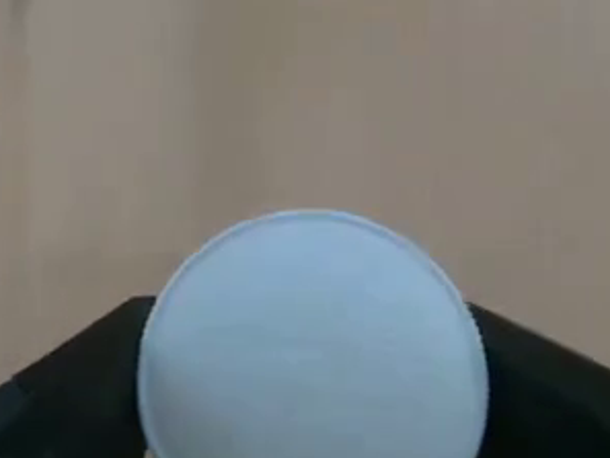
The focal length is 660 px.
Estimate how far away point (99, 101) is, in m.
0.184
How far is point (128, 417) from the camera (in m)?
0.093
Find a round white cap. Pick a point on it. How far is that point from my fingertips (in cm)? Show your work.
Where the fingertips would meet: pixel (295, 341), depth ≈ 10.9 cm
Round white cap: pixel (171, 380), depth ≈ 8.6 cm
Ahead = object depth − fingertip depth = 8.6 − 10.9 = -2.3 cm
Right of the fingertips ≈ -1.8 cm
Down from the fingertips ≈ 0.1 cm
Distance = √(ahead² + right² + down²) = √((-2.3)² + (-1.8)² + 0.1²) = 2.9 cm
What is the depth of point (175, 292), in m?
0.090
